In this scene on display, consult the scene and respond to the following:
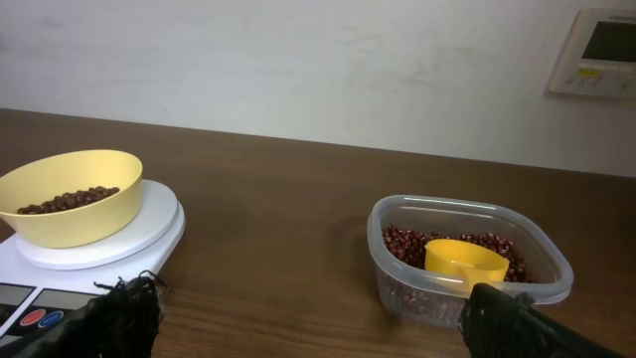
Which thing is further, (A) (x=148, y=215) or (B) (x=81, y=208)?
(A) (x=148, y=215)

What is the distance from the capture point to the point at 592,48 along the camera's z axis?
1.624ft

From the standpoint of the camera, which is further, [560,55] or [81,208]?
[560,55]

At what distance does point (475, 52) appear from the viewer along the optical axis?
520 mm

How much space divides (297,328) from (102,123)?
585 millimetres

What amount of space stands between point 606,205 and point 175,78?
0.76 m

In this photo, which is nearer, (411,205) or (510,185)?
(411,205)

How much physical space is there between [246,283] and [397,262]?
5.84 inches

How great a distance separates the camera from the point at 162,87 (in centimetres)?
60.8

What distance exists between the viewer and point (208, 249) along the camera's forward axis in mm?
349

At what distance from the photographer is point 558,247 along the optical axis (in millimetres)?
398

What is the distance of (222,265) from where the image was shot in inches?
13.05

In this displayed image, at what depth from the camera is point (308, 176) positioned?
0.50 metres

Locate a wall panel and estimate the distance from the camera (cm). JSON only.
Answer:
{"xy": [599, 52], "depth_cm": 49.6}

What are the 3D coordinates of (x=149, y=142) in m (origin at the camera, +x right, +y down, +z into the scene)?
(-0.295, -0.064, 0.571)

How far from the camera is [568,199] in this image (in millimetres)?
503

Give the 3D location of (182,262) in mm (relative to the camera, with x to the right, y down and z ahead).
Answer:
(-137, 86, 330)

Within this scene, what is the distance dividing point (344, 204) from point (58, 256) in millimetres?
313
